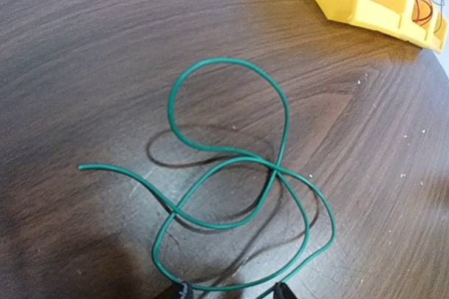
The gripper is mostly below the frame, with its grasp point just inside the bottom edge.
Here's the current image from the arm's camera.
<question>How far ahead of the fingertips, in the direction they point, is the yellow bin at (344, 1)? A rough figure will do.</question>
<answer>about 160 millimetres</answer>
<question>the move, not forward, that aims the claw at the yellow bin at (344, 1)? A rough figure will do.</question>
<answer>right: 101 millimetres; up: 150 millimetres</answer>
